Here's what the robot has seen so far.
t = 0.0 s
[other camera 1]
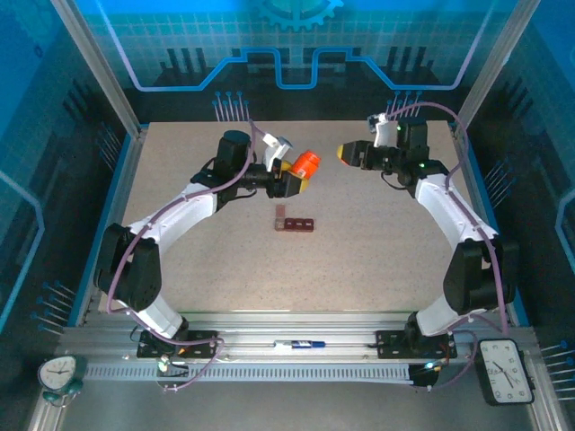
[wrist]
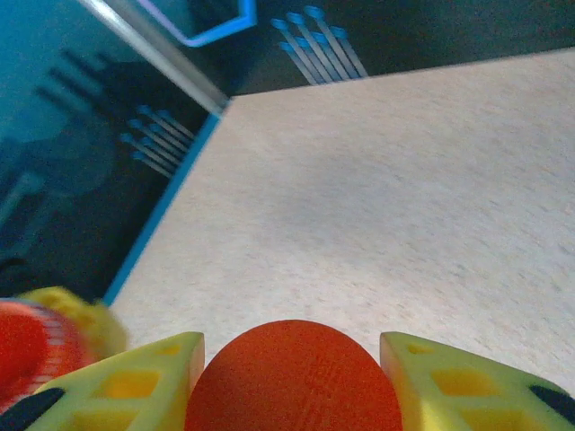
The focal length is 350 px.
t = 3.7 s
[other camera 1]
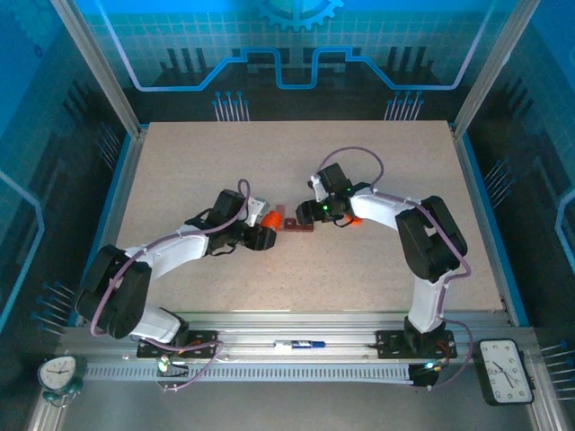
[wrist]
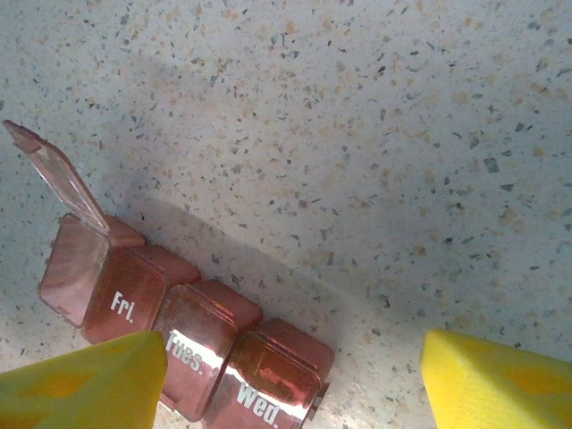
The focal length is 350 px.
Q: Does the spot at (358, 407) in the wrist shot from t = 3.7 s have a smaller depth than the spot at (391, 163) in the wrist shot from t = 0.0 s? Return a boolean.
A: True
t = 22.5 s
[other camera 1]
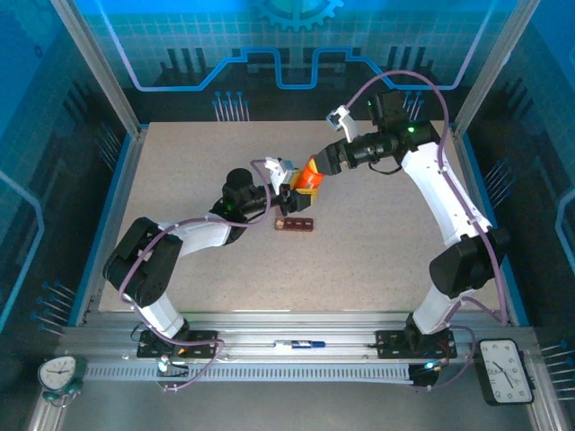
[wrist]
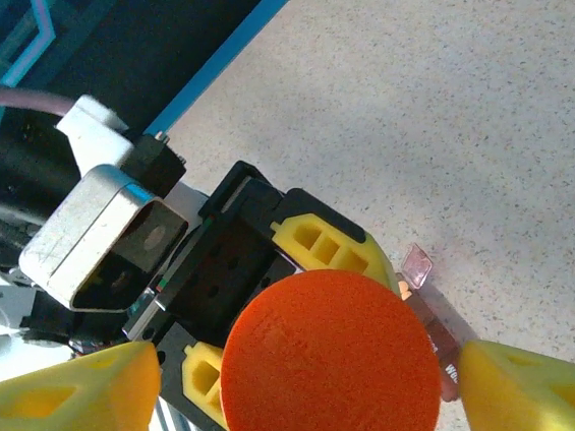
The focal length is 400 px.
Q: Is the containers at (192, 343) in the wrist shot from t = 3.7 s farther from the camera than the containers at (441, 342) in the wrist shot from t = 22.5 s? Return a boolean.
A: False
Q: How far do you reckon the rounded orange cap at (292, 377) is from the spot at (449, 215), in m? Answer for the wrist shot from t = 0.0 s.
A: 0.320
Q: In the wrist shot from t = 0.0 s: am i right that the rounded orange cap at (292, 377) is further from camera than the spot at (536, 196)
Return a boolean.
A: False
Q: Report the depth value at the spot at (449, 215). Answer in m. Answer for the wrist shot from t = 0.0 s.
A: 0.353
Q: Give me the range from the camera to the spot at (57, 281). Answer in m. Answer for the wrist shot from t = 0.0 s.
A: 0.190
